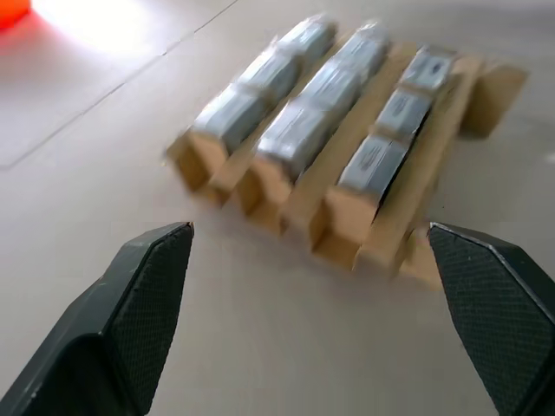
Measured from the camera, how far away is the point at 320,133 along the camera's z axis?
188 mm

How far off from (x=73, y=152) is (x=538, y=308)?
0.28 metres

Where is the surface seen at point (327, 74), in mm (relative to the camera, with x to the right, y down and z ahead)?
(29, -84, 210)

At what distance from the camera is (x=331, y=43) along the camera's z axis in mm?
256

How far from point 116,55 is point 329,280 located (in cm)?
30.3

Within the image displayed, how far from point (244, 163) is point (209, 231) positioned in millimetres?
47

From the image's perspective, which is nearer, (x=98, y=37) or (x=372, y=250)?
(x=372, y=250)

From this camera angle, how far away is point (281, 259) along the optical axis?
19.1 centimetres

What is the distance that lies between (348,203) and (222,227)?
0.08m

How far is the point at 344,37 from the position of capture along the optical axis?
0.27 meters

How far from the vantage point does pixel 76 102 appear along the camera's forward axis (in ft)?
0.93

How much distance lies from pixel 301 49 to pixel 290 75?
2.4cm

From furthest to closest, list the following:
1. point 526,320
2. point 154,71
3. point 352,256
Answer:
point 154,71 → point 352,256 → point 526,320

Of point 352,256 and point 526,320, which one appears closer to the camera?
point 526,320

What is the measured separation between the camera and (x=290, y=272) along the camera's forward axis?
7.29 inches

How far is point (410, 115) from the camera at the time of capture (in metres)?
0.19

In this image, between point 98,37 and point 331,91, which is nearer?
point 331,91

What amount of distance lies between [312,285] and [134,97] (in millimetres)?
222

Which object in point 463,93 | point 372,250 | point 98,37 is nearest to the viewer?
point 372,250

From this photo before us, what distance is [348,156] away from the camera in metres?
0.19

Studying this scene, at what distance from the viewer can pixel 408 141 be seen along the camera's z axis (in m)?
0.18

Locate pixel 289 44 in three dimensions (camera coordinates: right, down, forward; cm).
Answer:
(0.7, -11.5, 23.5)

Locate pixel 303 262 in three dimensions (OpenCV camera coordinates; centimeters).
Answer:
(1.3, 2.8, 19.0)
